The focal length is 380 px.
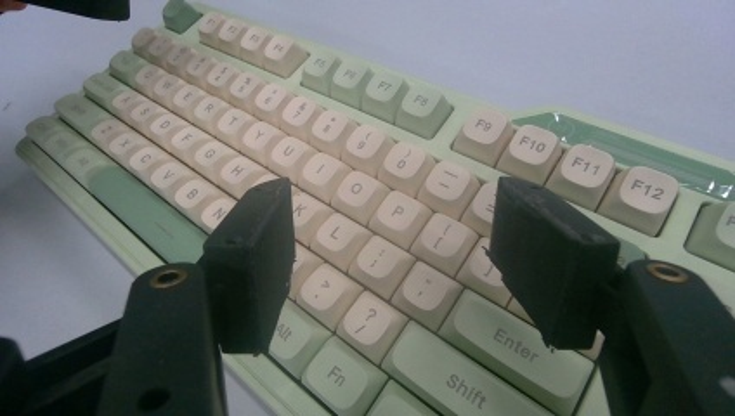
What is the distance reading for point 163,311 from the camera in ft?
0.202

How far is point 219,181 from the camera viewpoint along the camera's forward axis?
164mm

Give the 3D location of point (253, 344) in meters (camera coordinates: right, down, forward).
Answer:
(-0.022, 0.027, 0.075)

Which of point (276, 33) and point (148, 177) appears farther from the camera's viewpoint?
point (276, 33)

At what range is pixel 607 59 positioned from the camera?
203mm

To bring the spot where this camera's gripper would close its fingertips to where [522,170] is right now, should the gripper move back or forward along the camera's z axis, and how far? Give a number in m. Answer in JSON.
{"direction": "forward", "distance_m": 0.023}

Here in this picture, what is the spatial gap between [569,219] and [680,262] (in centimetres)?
6.8

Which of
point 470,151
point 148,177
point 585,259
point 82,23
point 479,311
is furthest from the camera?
point 82,23

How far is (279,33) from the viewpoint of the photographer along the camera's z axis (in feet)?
0.654

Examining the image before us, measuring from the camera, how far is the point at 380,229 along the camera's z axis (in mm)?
137

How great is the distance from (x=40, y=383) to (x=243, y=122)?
133 millimetres

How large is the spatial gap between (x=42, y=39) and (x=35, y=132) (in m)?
0.175

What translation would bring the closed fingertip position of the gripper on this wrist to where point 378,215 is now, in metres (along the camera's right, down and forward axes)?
(-0.005, -0.004, 0.026)

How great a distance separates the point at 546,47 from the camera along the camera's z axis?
0.216 meters

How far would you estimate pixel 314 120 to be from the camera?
0.166 metres

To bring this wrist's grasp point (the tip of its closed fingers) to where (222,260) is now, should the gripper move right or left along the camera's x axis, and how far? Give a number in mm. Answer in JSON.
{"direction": "left", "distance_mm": 36}

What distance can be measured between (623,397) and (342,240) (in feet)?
0.300

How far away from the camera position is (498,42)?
224 mm

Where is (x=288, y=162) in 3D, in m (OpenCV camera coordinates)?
(-0.033, -0.019, 0.158)

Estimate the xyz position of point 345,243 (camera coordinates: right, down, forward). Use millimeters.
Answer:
(-8, 13, 134)

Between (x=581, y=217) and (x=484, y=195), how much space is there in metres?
0.055

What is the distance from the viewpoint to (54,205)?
20.9cm

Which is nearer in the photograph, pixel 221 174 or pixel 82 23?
pixel 221 174

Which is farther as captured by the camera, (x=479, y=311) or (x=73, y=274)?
(x=73, y=274)

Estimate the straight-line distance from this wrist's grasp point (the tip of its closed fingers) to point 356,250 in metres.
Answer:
0.026

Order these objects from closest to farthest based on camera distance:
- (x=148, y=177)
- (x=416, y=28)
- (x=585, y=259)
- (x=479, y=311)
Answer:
(x=585, y=259) → (x=479, y=311) → (x=148, y=177) → (x=416, y=28)

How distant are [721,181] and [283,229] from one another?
0.141 metres
